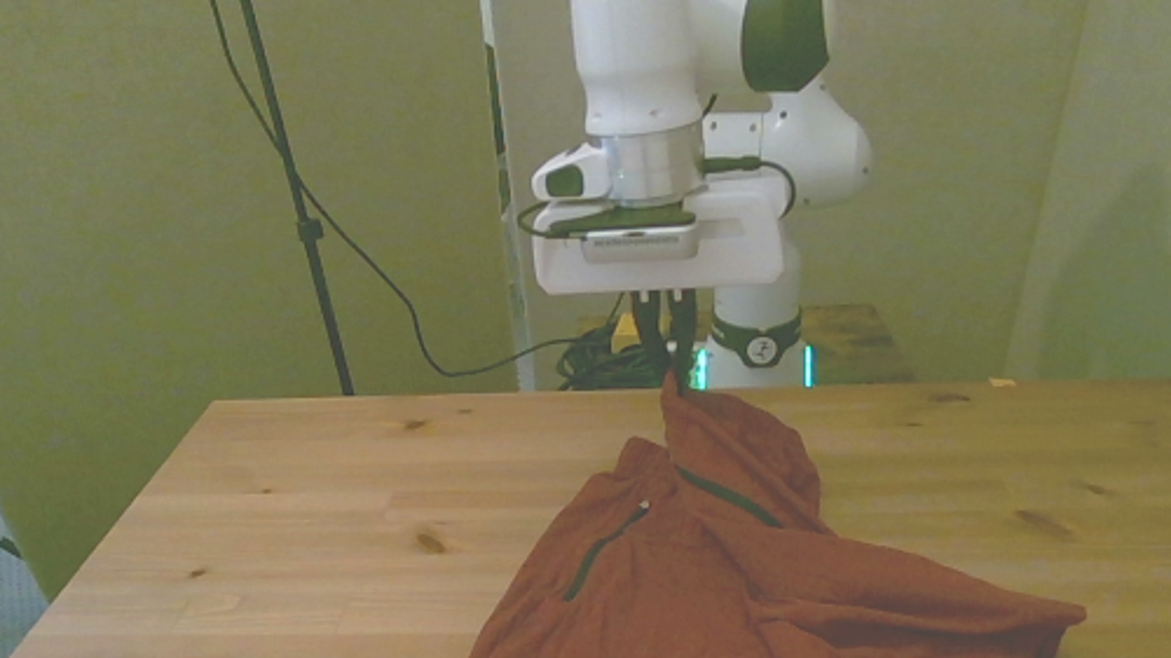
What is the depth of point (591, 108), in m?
0.651
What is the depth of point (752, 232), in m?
0.682
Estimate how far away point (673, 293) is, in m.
0.729
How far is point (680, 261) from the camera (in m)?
0.706
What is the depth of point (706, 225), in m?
0.689
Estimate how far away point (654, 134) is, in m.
0.639
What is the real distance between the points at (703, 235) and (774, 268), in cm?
5.9
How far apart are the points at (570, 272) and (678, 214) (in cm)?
10.1
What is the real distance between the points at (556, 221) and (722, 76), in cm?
16.6
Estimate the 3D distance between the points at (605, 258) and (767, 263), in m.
0.127
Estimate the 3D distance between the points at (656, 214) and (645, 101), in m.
0.082
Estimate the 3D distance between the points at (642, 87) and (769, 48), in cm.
10.5
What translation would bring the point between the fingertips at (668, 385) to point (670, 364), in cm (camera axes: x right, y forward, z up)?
0.1, -2.4, 1.6
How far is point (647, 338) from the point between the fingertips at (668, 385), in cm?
5.2
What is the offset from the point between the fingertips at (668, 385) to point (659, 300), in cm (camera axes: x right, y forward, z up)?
-1.0, -5.2, 6.4
